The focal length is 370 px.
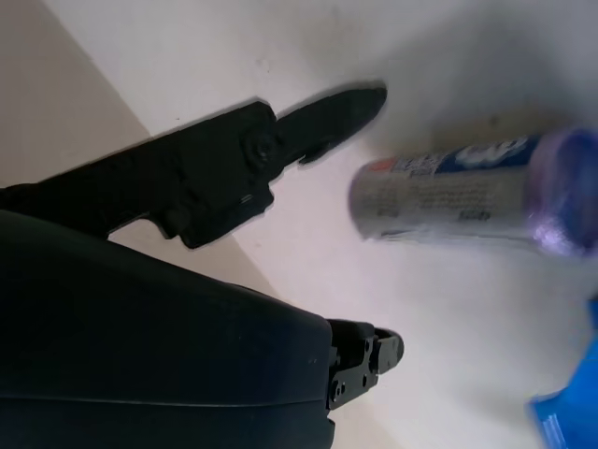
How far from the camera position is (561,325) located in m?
0.22
